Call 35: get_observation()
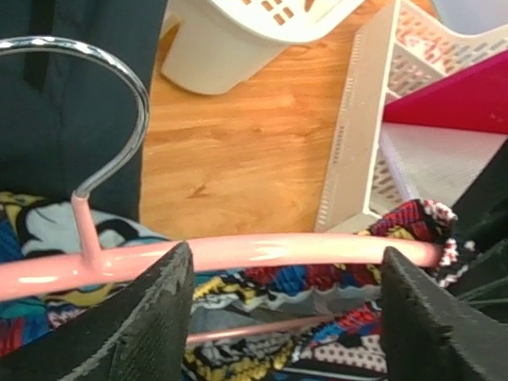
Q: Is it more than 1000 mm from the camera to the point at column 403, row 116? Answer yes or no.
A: No.
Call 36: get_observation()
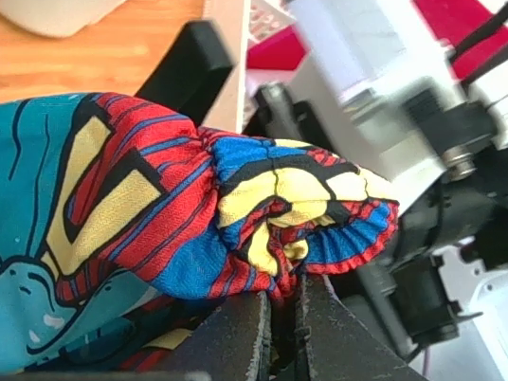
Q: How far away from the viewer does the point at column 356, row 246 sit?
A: Approx. 124 mm.
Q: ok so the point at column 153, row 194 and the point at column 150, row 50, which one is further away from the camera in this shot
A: The point at column 150, row 50.
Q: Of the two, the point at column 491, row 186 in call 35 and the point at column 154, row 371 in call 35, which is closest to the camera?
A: The point at column 154, row 371 in call 35.
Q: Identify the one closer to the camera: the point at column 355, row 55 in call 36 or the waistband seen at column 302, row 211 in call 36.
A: The waistband seen at column 302, row 211 in call 36.
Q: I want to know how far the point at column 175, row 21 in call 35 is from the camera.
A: Approx. 566 mm.
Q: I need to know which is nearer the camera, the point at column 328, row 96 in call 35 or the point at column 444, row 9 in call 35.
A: The point at column 328, row 96 in call 35.
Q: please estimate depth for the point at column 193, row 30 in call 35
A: Approx. 556 mm.
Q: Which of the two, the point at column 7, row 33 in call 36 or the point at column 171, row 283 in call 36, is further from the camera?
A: The point at column 7, row 33 in call 36.
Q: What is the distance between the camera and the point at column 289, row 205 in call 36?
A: Approx. 117 mm.
